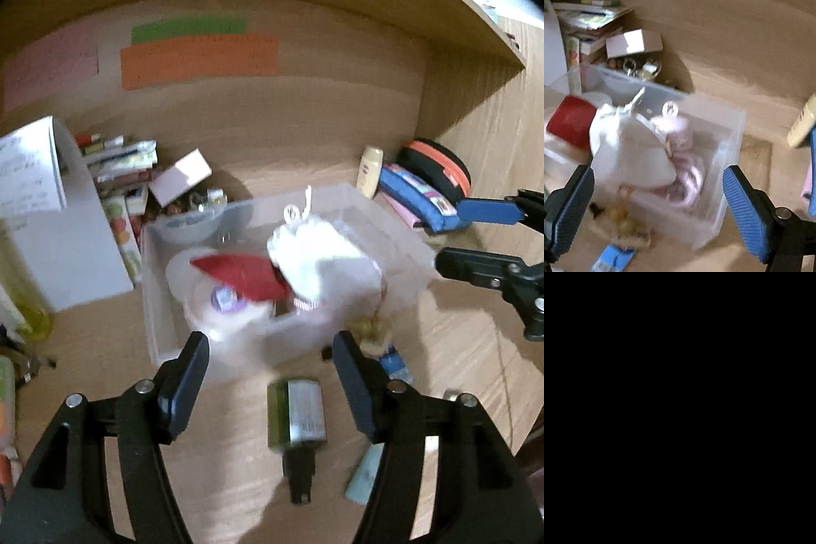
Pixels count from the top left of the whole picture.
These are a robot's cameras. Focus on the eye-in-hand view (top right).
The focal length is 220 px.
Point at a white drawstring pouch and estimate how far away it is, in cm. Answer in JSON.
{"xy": [629, 152], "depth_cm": 19.3}
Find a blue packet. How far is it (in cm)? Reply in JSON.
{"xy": [613, 263], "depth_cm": 18.2}
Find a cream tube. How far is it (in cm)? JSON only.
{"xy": [806, 121], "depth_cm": 29.1}
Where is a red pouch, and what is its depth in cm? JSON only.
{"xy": [572, 123], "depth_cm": 22.1}
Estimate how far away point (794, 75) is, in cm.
31.0
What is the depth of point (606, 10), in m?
0.320
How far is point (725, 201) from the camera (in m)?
0.174
